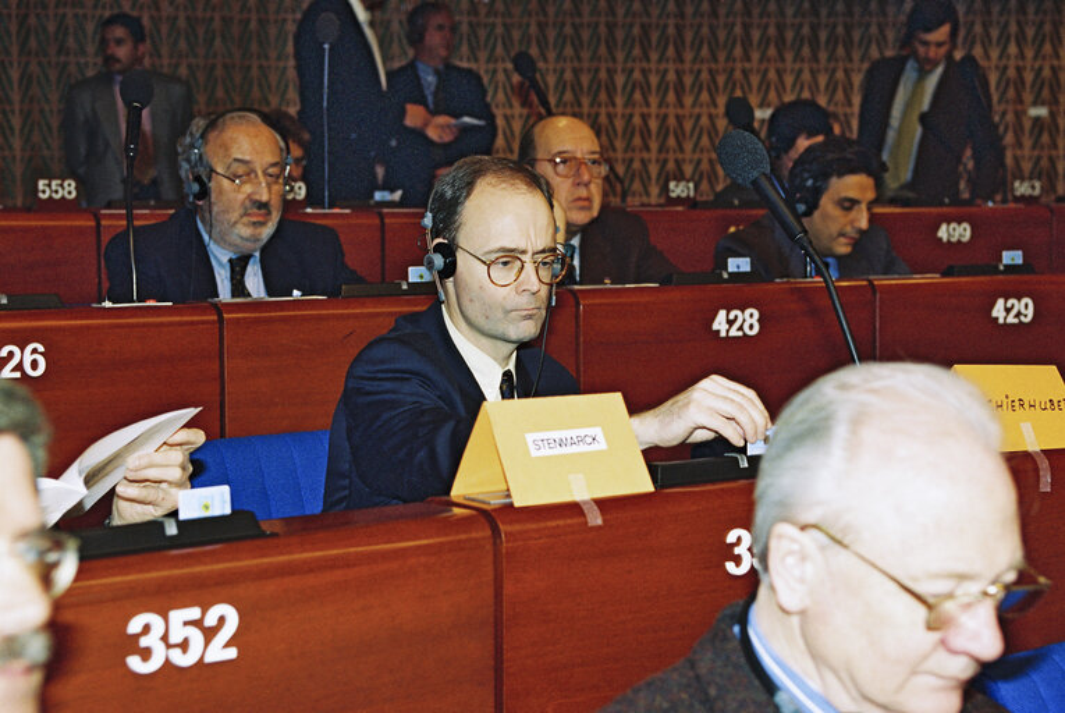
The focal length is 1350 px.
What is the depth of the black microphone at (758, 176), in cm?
219.3
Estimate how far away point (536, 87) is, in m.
6.36
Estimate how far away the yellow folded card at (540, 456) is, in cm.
159.7
